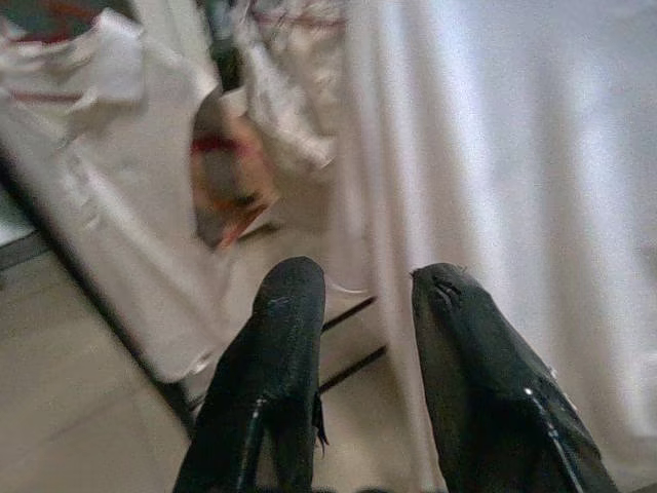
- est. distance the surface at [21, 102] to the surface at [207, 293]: 31.9 cm
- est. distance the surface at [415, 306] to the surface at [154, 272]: 57.1 cm
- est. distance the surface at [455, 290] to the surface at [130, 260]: 58.8 cm
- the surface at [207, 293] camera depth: 61.4 cm
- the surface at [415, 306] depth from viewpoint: 9.4 cm
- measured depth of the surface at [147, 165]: 47.3 cm
